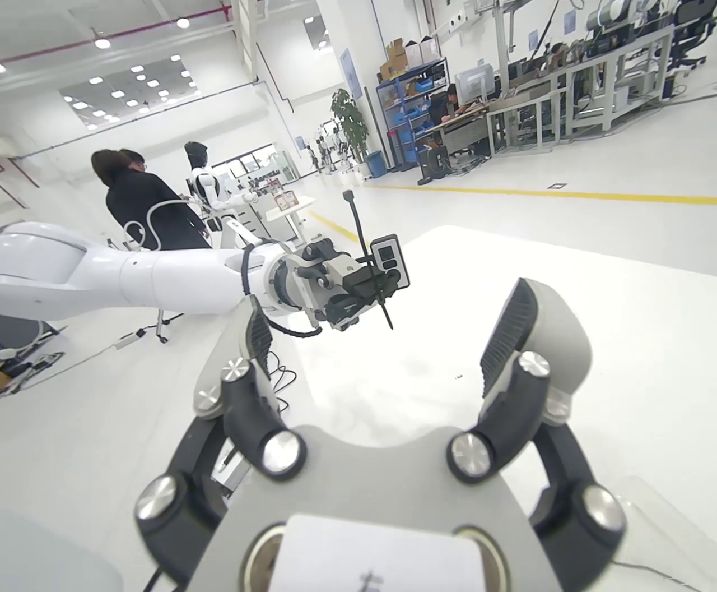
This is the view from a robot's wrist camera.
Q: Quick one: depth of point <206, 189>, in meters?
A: About 2.452 m
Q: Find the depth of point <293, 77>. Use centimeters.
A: About 547.7 cm
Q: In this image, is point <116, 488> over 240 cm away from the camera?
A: No
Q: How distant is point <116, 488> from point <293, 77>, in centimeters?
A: About 691.5 cm
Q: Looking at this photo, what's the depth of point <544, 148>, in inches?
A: About 129.1 in
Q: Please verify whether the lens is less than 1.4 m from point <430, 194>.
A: No
